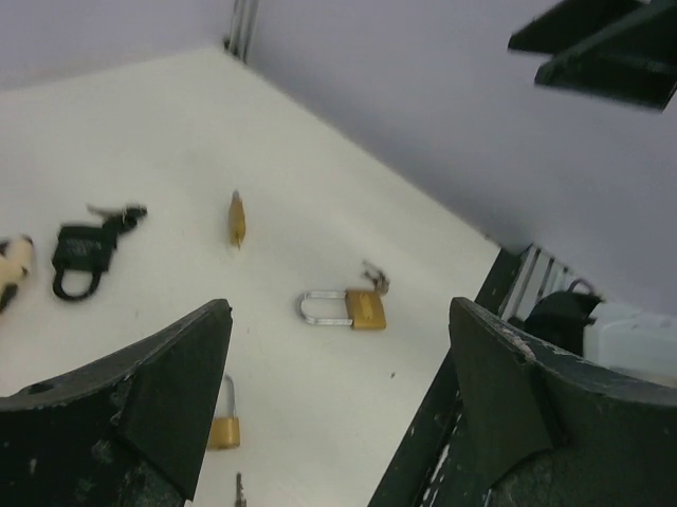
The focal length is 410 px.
Quick one: the padlock at <363, 303> or the key at <238, 483>, which is farther out from the camera? Answer in JSON. -> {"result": "padlock"}
What is the longest dimension of the padlock at <363, 303>? Answer in centimeters. Answer in JSON. -> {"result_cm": 11.1}
Checking: how far is the key at <238, 483> from the padlock at <363, 303>? Answer in centimeters. Answer in JSON. -> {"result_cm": 24.7}
